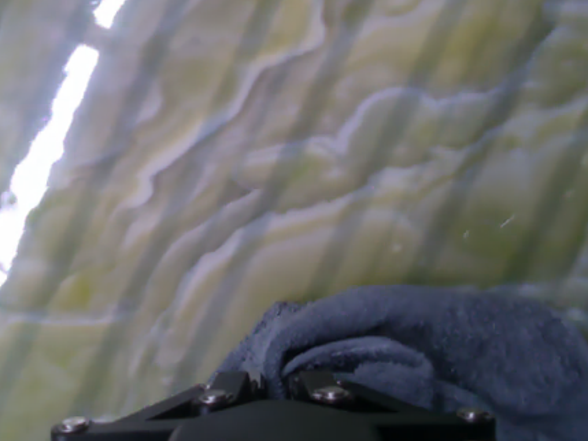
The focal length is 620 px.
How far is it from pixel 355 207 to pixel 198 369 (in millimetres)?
110

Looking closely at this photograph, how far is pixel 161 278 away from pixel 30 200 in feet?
0.247

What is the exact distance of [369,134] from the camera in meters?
0.294

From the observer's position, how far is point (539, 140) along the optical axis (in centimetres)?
29.0

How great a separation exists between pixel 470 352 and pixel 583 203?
0.302ft

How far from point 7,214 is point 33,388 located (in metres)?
0.087

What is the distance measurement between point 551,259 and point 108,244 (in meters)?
0.211

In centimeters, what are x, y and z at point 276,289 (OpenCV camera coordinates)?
(-0.9, 3.4, 30.0)

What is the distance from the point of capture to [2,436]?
0.310 meters

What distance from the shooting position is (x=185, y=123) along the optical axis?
298mm

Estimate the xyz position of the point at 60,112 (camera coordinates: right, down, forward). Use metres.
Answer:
(-0.114, -0.053, 0.301)

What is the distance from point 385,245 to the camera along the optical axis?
0.972 ft

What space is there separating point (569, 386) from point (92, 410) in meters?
0.220

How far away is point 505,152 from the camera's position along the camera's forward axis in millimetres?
291

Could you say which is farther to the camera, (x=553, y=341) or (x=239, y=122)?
(x=239, y=122)

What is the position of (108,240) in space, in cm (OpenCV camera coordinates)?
(-9.1, 1.0, 30.3)

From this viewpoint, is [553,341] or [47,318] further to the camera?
[47,318]

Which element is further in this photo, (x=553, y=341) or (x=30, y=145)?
(x=30, y=145)

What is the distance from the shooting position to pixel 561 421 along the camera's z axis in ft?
0.875

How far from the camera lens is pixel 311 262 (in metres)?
0.299

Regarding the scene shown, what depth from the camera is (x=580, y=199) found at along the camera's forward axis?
290 millimetres
